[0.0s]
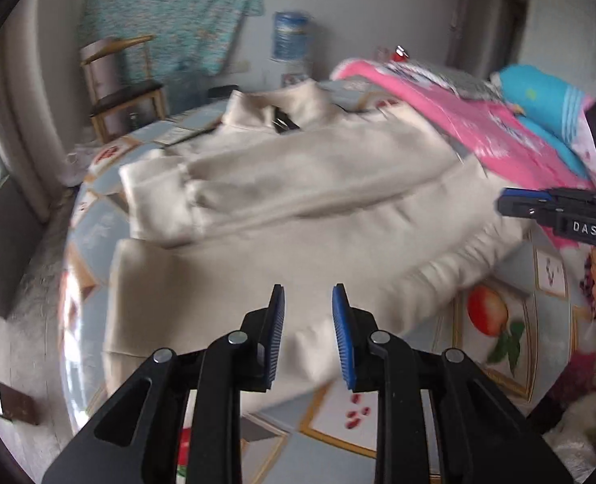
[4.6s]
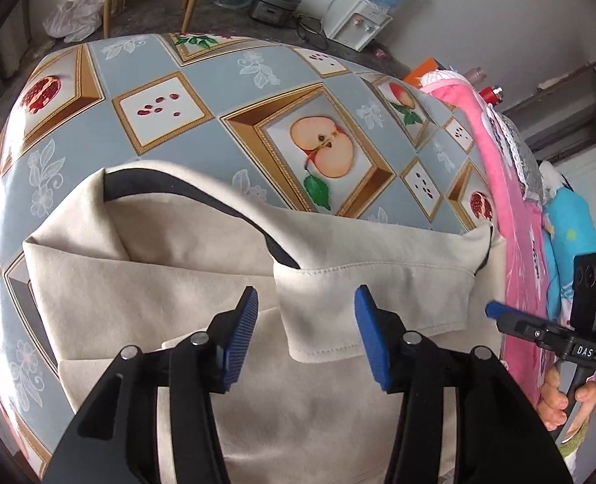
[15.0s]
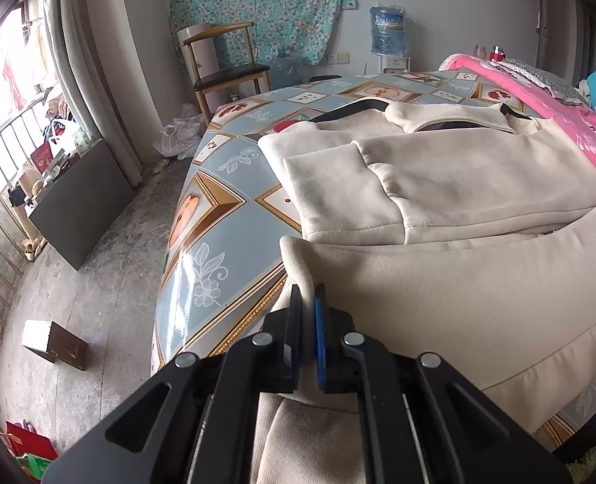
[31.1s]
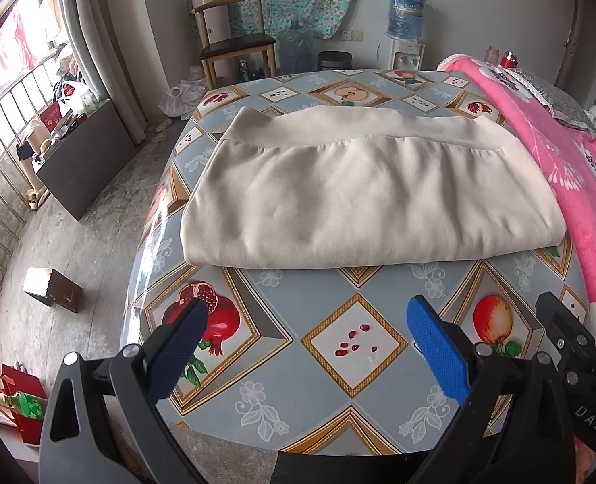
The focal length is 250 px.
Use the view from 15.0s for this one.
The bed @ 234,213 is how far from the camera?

Approx. 8.6 inches

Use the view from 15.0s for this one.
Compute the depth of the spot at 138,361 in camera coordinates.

Approx. 23.3 inches

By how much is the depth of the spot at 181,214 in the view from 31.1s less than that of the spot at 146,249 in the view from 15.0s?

23.9 inches

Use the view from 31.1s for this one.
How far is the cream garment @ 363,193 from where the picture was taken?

Approx. 9.5 inches

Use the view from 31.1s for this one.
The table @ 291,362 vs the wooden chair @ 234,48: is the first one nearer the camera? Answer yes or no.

Yes

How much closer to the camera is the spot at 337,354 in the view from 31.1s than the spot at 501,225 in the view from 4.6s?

6.4 inches

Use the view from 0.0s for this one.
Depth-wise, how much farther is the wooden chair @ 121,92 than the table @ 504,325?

Approx. 29.0 inches

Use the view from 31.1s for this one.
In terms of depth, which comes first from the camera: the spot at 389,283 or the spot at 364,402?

The spot at 364,402

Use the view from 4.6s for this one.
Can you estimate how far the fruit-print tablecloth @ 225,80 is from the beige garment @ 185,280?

Approx. 6.9 inches

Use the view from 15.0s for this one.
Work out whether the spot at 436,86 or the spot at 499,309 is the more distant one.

The spot at 436,86

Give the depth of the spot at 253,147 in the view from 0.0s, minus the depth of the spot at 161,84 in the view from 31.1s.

-34.3 inches

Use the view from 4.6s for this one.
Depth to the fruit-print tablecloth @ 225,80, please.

Approx. 7.2 inches

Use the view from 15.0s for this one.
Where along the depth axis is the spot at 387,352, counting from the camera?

Approx. 2.8 inches

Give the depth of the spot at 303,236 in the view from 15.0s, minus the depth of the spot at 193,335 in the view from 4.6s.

3.0 inches

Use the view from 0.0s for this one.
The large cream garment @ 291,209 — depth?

Approx. 8.7 inches

